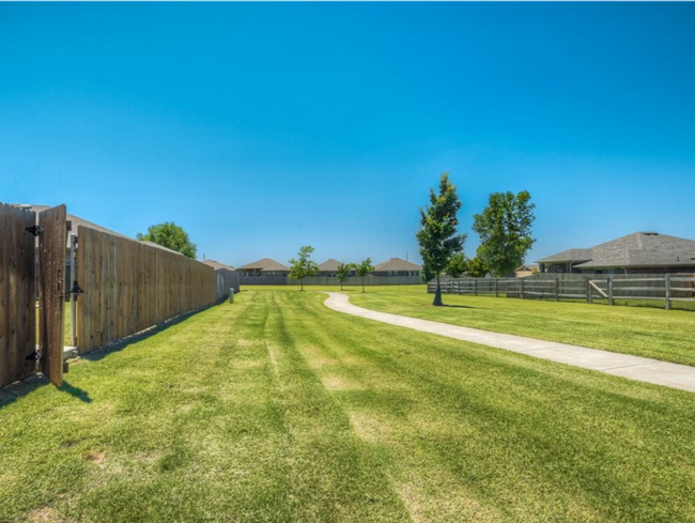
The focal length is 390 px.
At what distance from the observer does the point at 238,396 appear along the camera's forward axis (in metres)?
4.57

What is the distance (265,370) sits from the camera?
5.85 meters

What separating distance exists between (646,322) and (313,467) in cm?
1247

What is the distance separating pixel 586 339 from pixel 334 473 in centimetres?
786

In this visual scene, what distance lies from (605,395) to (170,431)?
485 centimetres

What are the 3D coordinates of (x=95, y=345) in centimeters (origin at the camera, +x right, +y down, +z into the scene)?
(-458, 154, 705)

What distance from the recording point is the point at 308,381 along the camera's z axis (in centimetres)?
529

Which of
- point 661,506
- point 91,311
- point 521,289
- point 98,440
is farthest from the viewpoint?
point 521,289

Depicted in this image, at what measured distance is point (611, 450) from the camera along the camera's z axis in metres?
3.23

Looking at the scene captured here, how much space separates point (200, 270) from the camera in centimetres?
1828

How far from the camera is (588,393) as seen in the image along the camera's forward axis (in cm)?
473

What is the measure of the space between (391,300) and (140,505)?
77.6 feet

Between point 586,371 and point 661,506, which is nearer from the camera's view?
point 661,506

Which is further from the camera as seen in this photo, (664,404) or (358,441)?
(664,404)

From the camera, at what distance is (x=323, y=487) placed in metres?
2.67

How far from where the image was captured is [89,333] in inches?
268

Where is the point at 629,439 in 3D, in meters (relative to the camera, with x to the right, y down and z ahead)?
(2.51, 1.58, 3.45)

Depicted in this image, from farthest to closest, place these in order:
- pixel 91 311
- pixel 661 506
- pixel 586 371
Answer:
pixel 91 311
pixel 586 371
pixel 661 506

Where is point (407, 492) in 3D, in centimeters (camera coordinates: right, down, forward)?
(41, 156, 262)

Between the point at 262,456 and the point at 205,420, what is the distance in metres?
0.99

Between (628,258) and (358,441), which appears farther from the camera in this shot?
(628,258)

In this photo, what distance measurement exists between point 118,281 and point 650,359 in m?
10.2

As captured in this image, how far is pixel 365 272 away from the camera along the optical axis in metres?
54.7
